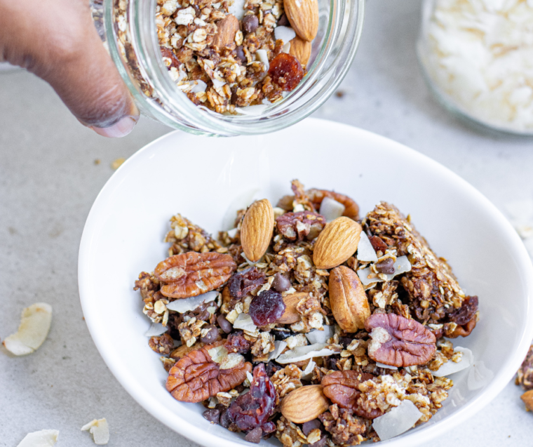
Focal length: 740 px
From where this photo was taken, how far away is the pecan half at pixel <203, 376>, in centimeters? 25.6 centimeters
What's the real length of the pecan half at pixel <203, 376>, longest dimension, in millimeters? 30 millimeters
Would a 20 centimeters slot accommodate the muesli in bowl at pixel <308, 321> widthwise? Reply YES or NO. YES
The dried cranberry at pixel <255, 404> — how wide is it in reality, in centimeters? 1.3 centimeters
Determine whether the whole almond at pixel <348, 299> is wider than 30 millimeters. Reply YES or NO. NO
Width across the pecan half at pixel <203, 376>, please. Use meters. 0.017 meters
